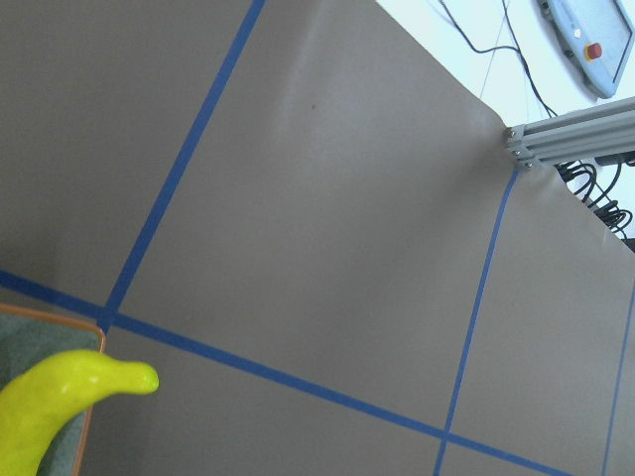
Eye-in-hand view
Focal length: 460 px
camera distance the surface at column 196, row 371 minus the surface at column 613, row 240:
-396 millimetres
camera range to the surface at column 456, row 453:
547 millimetres
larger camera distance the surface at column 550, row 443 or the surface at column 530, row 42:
the surface at column 530, row 42
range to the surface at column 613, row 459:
750 millimetres
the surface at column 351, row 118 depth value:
478 millimetres
